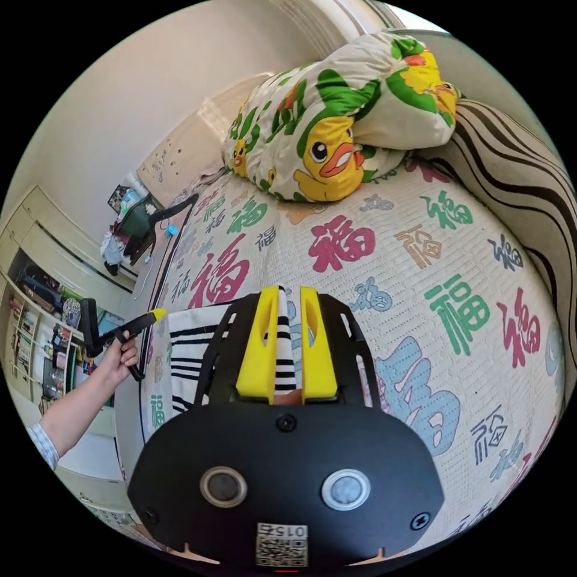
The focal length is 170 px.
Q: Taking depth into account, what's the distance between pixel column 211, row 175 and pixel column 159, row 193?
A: 0.81 meters
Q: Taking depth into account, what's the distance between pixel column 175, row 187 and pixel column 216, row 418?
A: 2.12 meters
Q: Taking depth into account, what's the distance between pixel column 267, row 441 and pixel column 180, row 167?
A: 2.09 meters
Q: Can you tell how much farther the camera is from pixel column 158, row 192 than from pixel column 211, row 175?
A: 0.21 meters
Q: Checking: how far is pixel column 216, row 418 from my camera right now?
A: 0.04 meters
